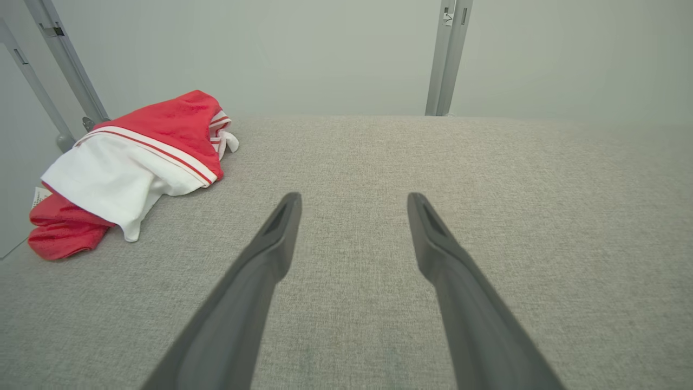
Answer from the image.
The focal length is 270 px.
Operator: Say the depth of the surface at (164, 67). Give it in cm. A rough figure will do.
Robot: 69
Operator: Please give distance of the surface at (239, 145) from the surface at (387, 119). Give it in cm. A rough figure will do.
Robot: 23
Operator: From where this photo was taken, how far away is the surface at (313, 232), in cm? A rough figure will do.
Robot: 23
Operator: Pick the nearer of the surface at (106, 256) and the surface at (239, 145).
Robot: surface at (106, 256)
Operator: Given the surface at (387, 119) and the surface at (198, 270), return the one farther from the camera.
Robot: surface at (387, 119)
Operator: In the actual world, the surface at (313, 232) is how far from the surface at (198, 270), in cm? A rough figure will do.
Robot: 9
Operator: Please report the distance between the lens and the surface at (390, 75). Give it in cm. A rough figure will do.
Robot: 69
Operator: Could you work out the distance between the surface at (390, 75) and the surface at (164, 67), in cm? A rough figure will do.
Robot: 60
